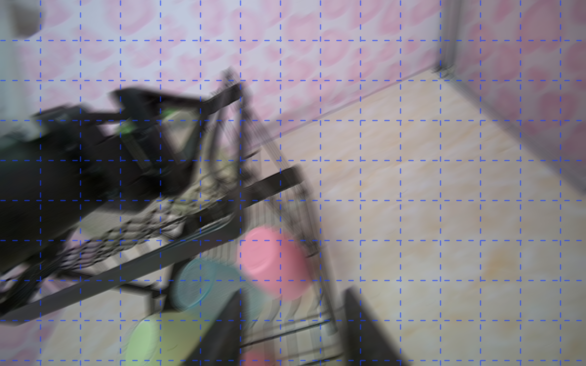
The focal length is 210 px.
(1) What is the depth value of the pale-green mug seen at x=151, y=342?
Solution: approx. 24.8 cm
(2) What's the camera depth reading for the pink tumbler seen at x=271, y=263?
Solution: approx. 24.3 cm
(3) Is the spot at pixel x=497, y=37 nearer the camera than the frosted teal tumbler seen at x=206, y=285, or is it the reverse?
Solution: the frosted teal tumbler seen at x=206, y=285
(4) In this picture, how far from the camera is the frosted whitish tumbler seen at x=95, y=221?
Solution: approx. 21.6 cm
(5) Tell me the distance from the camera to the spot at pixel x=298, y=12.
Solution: approx. 42.7 cm
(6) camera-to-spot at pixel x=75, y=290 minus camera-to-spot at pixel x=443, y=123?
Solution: approx. -23.1 cm
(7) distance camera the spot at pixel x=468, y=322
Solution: approx. 23.7 cm
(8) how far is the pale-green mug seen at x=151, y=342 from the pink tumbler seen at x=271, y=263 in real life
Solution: approx. 17.3 cm
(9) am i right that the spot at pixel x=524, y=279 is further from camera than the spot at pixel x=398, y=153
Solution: no
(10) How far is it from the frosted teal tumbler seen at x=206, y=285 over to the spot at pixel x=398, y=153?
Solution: approx. 38.8 cm
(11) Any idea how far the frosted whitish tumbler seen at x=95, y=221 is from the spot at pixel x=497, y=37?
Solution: approx. 67.3 cm
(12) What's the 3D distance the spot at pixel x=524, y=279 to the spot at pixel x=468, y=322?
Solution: approx. 8.0 cm
